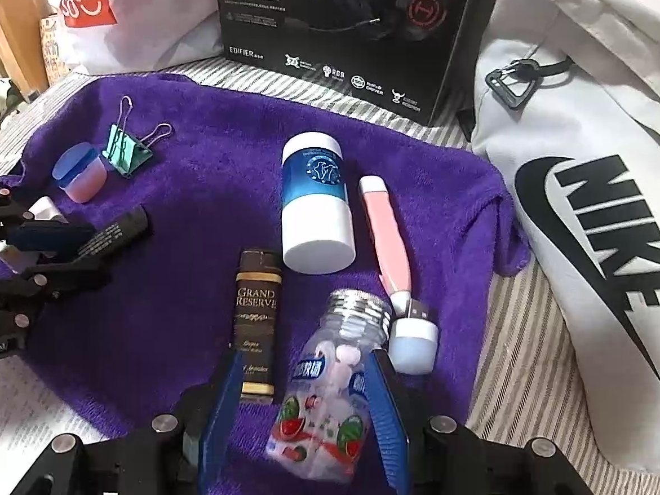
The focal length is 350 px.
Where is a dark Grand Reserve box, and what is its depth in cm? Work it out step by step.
Position in the image: (256, 326)
Opposite edges: (232, 324), (276, 326)
Apparent size = sqrt((276 - 232)^2 + (326 - 324)^2) = 44 px
Physical size ≈ 2.1 cm
Distance from the camera = focal length * physical size / apparent size = 350 * 2.1 / 44 = 16.7 cm
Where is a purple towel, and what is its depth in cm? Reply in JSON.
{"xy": [184, 202], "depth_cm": 20.9}
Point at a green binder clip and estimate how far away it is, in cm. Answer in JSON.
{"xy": [125, 151], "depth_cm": 21.4}
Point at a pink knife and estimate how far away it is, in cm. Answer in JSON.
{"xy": [387, 236], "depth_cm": 18.4}
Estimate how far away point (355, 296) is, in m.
0.149
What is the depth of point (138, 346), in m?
0.166
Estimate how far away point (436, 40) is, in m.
0.188
